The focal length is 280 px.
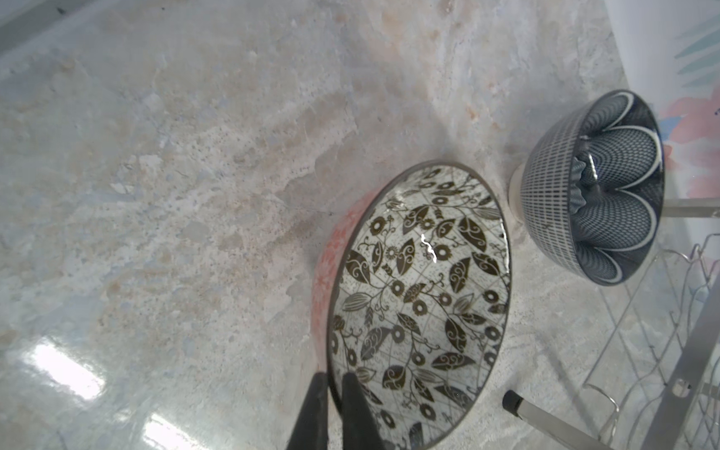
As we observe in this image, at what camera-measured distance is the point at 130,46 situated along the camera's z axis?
0.114 m

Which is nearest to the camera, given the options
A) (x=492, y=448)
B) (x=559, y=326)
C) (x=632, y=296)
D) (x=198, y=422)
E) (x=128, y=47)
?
(x=128, y=47)

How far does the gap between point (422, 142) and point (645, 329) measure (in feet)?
1.258

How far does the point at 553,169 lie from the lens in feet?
0.576

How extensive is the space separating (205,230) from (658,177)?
301 millimetres

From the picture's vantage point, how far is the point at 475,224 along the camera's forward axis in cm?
16.2

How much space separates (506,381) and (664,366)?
31.1 cm

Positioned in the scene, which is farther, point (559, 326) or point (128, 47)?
point (559, 326)

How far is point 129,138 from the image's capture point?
0.116 metres

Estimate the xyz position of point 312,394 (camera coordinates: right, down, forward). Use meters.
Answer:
(-0.014, 0.046, 0.080)

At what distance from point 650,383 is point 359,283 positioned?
1.475 feet

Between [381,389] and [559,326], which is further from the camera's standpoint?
[559,326]

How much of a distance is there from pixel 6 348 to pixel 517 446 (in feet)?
1.154

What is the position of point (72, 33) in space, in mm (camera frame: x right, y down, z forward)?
(-117, -73, 105)

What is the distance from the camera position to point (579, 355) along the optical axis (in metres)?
0.301

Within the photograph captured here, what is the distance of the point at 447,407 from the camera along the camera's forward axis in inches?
5.58

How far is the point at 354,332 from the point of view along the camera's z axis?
0.156 m

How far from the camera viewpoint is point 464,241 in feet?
0.554

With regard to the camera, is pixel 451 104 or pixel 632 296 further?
pixel 632 296

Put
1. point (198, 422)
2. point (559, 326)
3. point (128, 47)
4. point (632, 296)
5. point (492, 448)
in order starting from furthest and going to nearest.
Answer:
1. point (632, 296)
2. point (559, 326)
3. point (492, 448)
4. point (198, 422)
5. point (128, 47)

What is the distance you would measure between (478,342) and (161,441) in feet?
0.552

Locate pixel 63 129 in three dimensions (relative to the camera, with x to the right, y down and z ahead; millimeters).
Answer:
(-121, -36, 105)

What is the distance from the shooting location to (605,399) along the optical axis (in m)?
0.332
